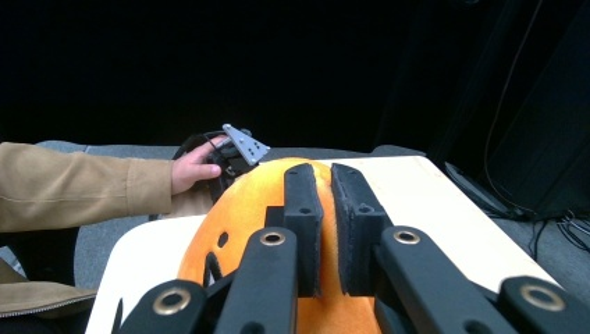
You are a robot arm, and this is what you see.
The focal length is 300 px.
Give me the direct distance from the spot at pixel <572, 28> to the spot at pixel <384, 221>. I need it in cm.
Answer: 169.8
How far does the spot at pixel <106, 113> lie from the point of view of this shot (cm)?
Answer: 121.3
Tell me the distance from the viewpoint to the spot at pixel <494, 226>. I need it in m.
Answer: 0.570
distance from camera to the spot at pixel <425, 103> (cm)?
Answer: 157.7
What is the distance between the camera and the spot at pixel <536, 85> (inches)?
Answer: 54.1
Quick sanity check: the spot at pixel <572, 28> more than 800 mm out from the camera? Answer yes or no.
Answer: Yes.
